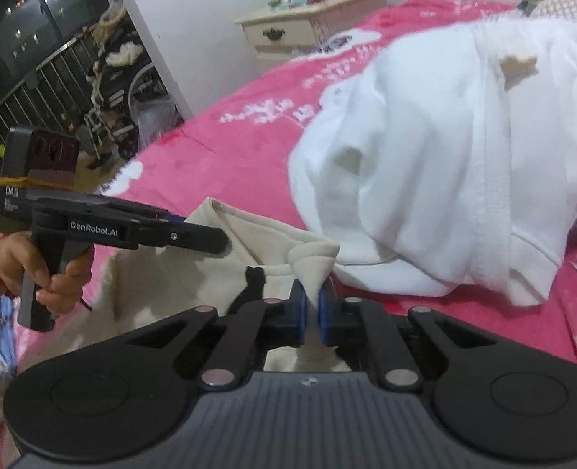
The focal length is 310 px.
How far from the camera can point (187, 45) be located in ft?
4.034

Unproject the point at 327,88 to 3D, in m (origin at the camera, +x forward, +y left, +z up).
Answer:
(0.476, -0.063, 0.241)

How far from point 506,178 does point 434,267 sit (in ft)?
0.242

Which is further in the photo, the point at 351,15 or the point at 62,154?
the point at 351,15

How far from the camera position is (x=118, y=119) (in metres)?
1.694

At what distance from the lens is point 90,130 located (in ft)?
5.483

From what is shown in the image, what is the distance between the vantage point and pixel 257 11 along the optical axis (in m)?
1.144

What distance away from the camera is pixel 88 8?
193.1 cm

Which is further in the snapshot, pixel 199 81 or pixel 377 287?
pixel 199 81

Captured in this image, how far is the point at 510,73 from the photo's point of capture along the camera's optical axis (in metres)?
0.144

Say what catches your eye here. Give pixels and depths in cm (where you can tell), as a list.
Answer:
- cream nightstand [304,24]: 89.2 cm
- beige garment [261,242]

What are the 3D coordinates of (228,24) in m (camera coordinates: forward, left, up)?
(1.235, 0.305, 0.998)

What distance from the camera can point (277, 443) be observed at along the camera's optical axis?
41 millimetres

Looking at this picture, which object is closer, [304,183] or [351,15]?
[304,183]

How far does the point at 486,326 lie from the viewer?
182 millimetres

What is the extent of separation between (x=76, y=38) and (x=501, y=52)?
130.97 inches

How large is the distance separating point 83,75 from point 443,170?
10.741ft

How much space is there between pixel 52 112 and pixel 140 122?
1.717 m
